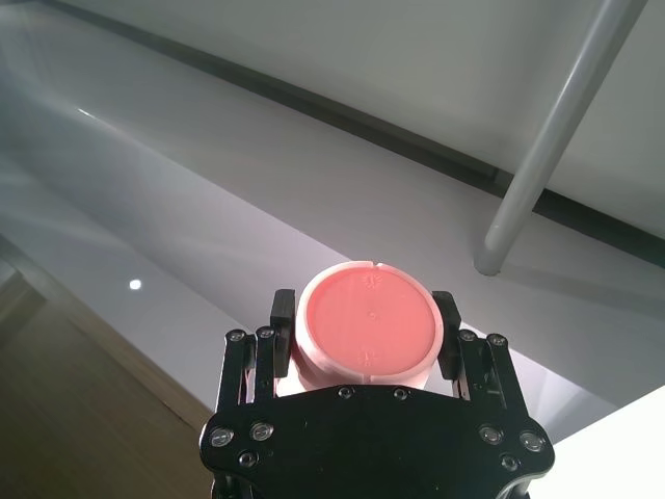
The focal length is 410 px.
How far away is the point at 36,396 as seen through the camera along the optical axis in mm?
1210

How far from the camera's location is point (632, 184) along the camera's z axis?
0.734 m

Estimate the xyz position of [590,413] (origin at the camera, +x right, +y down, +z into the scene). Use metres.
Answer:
(0.390, 0.243, 0.619)

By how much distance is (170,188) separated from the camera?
3.291ft

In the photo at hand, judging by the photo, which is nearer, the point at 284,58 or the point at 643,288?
the point at 643,288

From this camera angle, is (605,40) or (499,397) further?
(605,40)

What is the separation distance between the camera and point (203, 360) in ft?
3.971

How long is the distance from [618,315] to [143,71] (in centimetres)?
136.0

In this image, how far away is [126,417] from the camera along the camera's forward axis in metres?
1.175

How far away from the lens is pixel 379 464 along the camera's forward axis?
0.325 ft

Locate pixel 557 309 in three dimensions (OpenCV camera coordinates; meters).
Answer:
(0.384, 0.096, 0.703)

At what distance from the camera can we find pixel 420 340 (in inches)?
5.84

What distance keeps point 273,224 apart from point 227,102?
0.497 metres

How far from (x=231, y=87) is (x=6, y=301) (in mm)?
1068

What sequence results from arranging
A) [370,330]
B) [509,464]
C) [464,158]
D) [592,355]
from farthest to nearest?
[464,158], [592,355], [370,330], [509,464]

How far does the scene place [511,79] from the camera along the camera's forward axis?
75.1 cm

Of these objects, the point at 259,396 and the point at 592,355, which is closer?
the point at 259,396

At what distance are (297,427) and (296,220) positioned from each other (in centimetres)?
72.0

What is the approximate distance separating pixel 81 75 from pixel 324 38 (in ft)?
2.498

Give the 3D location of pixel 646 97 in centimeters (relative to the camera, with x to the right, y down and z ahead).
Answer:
(49.9, -25.0, 64.9)

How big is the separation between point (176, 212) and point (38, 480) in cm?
80.0

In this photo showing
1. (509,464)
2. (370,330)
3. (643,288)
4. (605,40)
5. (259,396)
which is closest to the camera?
(509,464)

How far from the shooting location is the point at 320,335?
5.69 inches
